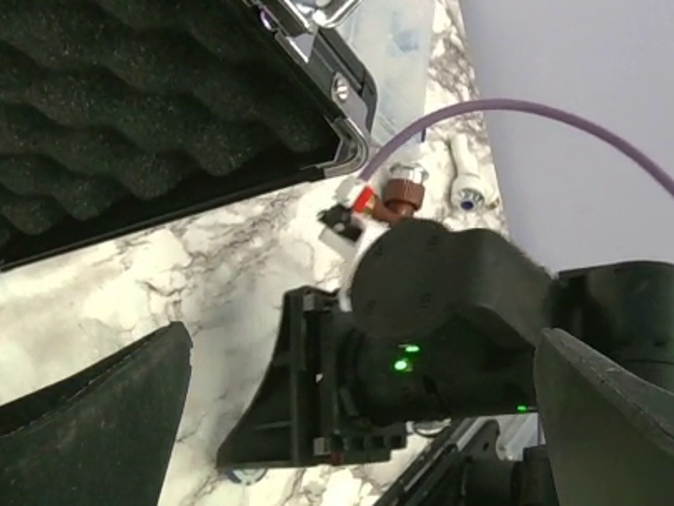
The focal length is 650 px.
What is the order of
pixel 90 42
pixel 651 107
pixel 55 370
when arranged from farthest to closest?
pixel 651 107
pixel 55 370
pixel 90 42

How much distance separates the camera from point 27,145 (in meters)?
0.217

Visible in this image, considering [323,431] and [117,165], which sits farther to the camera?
[323,431]

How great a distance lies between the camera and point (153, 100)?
7.57 inches

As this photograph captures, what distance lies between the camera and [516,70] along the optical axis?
0.837 metres

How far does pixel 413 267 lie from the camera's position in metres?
0.276

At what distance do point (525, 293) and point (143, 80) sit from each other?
0.565 feet

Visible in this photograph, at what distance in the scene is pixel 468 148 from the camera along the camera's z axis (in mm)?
765

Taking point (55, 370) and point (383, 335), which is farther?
point (55, 370)

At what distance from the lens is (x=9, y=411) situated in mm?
99

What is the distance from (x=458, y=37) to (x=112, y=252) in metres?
0.587

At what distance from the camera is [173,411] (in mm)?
144

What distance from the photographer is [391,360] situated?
345 mm

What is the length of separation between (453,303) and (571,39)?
65.8 cm

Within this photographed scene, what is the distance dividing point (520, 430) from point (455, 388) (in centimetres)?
54.1

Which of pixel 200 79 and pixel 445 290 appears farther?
pixel 445 290

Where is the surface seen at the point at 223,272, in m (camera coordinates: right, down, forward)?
(-0.077, 0.013, 0.456)

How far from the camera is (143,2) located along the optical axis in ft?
0.517

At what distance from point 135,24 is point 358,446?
0.270m

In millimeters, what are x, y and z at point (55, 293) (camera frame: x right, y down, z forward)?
(-149, 22, 359)

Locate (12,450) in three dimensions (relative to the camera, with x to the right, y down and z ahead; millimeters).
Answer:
(-41, 25, 85)

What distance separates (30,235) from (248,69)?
0.141 metres

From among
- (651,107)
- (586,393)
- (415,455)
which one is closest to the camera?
(586,393)
